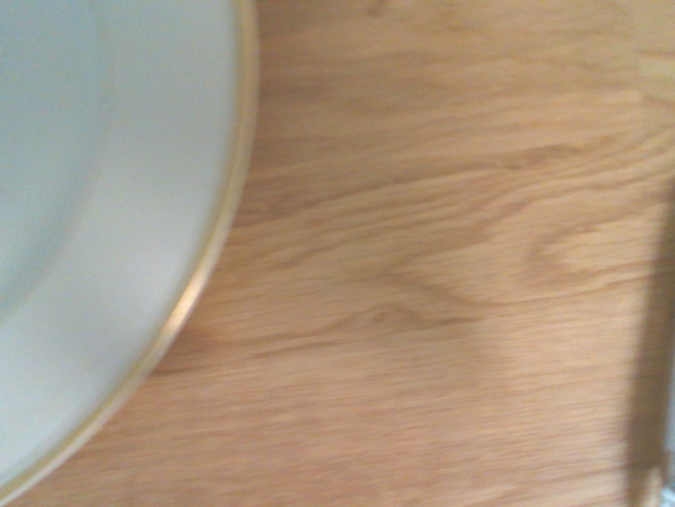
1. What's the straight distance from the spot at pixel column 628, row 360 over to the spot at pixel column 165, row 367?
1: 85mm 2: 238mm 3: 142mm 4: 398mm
3
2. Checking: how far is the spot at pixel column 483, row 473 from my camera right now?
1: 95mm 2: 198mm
2
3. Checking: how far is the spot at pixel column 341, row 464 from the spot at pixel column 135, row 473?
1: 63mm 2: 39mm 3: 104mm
1
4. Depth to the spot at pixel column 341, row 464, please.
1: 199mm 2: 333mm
1
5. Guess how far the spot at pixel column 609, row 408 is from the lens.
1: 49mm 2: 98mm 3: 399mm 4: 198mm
4
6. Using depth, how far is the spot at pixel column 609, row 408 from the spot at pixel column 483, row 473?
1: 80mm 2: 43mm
2
